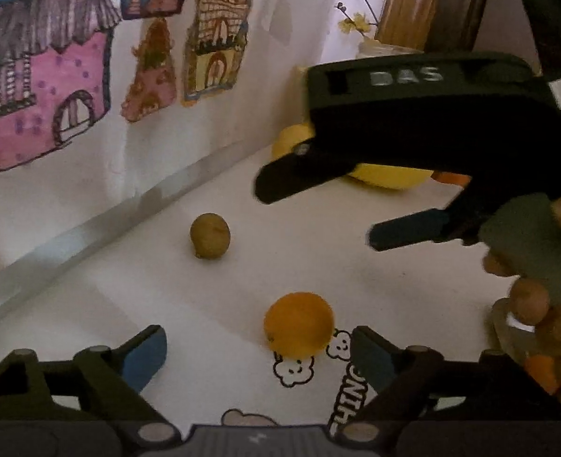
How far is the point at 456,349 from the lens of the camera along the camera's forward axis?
0.678ft

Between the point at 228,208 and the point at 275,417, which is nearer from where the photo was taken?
the point at 275,417

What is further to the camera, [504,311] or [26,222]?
[504,311]

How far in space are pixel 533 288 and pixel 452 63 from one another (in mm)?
91

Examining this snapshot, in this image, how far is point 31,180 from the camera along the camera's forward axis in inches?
4.77

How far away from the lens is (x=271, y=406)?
0.144 m

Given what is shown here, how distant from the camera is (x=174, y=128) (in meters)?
0.212

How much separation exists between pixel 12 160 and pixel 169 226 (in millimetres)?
131

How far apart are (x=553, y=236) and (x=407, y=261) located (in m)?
0.184

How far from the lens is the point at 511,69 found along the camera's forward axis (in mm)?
82

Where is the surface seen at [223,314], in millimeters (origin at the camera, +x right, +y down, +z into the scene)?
(-31, 46, 184)

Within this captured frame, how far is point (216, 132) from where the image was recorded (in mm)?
272

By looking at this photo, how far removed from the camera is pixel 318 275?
236 mm

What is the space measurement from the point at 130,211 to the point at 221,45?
5.23 inches

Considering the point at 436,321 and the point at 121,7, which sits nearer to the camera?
the point at 121,7

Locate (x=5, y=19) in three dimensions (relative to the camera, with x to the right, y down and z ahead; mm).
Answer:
(-96, -78, 78)

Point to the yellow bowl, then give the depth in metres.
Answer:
(389, 176), 0.369 metres

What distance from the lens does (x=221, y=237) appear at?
212 millimetres
